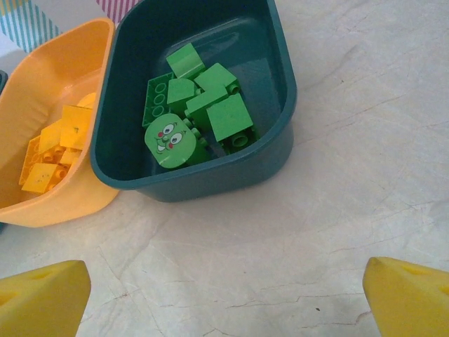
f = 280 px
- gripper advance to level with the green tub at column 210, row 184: 0.108 meters
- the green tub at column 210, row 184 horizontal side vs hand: left
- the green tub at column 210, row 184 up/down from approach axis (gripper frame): down by 0.026 meters
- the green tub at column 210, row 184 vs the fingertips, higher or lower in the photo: higher
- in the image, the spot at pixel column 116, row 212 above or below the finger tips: above
